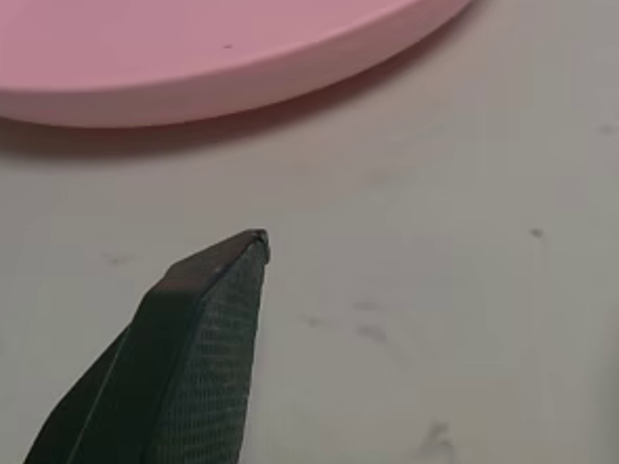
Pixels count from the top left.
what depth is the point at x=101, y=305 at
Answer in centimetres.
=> 18.4
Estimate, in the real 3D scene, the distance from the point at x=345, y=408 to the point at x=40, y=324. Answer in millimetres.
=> 70
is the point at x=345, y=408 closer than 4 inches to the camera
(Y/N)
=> N
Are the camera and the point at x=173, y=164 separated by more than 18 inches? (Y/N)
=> N
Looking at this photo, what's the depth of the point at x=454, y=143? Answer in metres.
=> 0.200
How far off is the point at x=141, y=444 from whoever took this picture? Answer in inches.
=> 3.4
